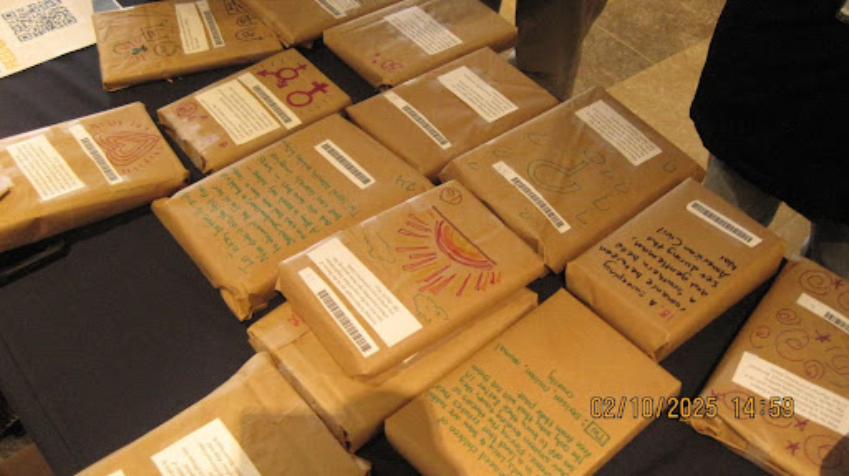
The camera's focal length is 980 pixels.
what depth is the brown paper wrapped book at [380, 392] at Roughly 763 millimeters.
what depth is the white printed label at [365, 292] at Roughly 785 millimeters.
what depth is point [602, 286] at Roughly 811 millimeters.
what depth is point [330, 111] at Roughly 980 millimeters.
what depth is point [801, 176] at Roughly 932 millimeters.
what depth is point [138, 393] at Roughly 790 millimeters.
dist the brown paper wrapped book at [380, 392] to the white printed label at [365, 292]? Roughly 80 millimeters.
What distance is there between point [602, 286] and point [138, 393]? Roughly 389 millimeters.
